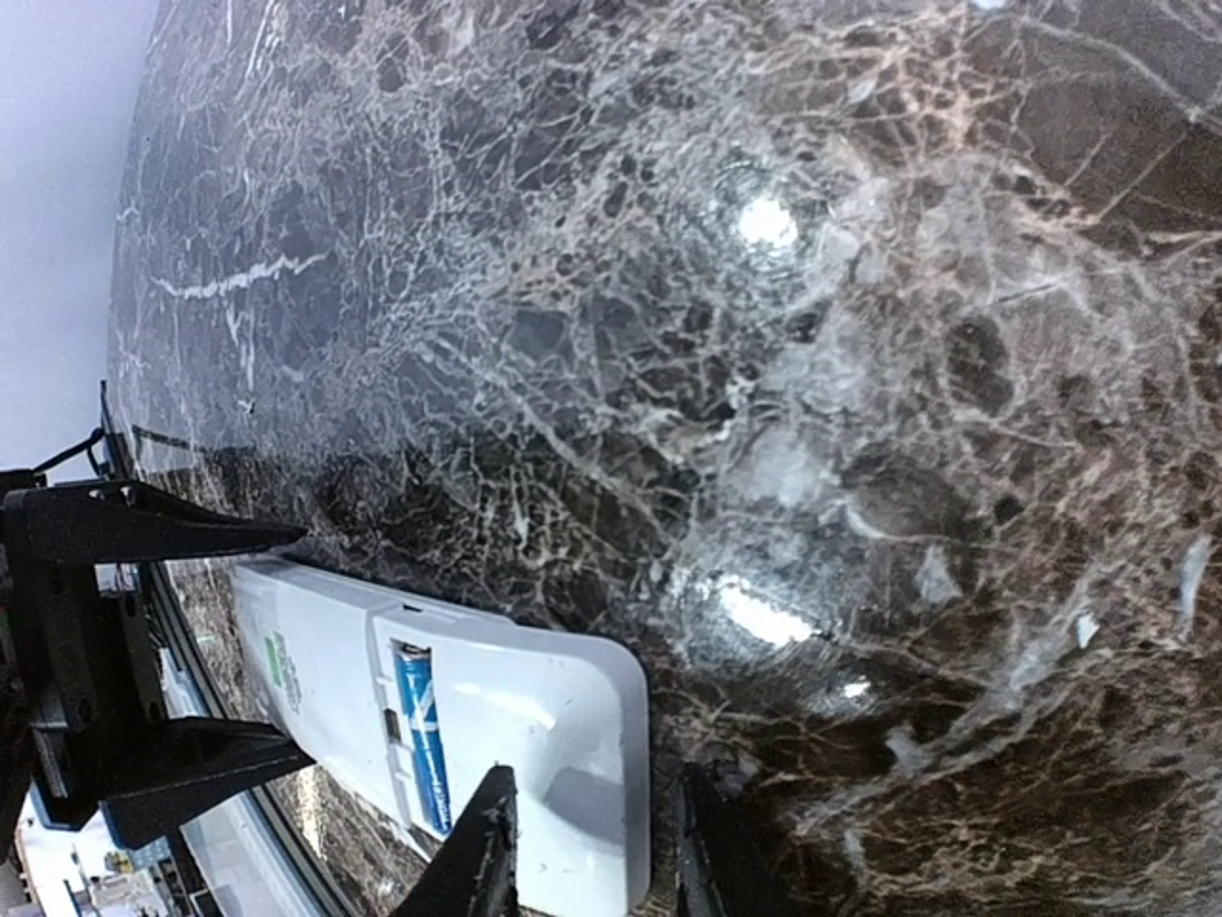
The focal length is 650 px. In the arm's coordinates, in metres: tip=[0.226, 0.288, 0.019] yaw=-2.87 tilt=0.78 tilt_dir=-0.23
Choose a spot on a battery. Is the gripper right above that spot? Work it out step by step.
Battery: at (413, 663)
Spot straight below the gripper: (595, 791)
Error right in the image ≈ -0.043 m
Error up in the image ≈ 0.011 m
Image right, in the arm's axes = (cos(yaw), sin(yaw)) = (cos(-2.87), sin(-2.87)) = (-0.963, -0.268)
Image up, in the arm's axes = (-sin(yaw), cos(yaw)) = (0.268, -0.963)
Move = error right · image right + error up · image up = -0.043 · (-0.963, -0.268) + 0.011 · (0.268, -0.963) = (0.044, 0.001) m
Target = tip + move = (0.226, 0.288) + (0.044, 0.001) = (0.270, 0.289) m
Distance to move = √(0.044² + 0.001²) = 0.044 m
Lined up (within 0.02 m)? 0.044 ≥ 0.02, so no
